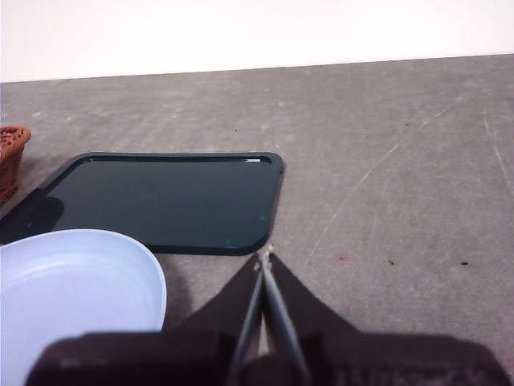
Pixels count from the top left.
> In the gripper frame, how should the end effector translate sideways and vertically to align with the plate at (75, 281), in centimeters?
Move the gripper 15.3 cm to the left and 10.4 cm down.
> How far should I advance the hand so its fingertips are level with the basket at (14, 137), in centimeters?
Something like 27.9 cm.
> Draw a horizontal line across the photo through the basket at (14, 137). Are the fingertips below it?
Yes.
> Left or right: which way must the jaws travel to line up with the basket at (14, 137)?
I'm going with left.
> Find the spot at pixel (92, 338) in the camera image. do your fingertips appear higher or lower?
In the camera image, the fingertips appear higher than the spot at pixel (92, 338).
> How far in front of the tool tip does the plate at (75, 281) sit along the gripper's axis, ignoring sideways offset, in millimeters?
Approx. 146 mm.
